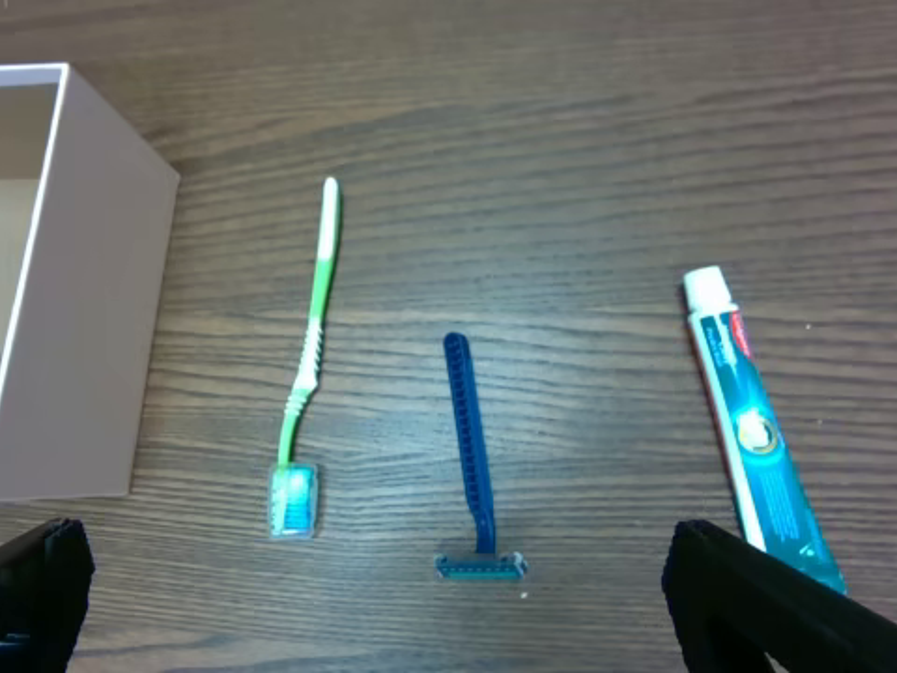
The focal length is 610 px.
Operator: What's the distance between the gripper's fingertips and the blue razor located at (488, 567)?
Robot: 7.6 inches
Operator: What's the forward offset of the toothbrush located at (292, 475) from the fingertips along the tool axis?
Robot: 6.5 inches
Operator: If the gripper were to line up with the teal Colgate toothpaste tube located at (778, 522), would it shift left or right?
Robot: right
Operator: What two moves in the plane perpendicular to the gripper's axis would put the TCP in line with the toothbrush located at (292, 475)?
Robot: left by 1.5 inches, down by 4.4 inches
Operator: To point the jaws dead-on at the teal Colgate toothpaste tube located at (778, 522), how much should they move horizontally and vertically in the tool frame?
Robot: right by 6.7 inches, down by 4.1 inches
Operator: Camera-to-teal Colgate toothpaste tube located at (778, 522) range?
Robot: 9.9 inches
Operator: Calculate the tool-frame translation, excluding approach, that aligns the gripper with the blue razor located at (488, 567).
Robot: right by 2.1 inches, down by 5.2 inches
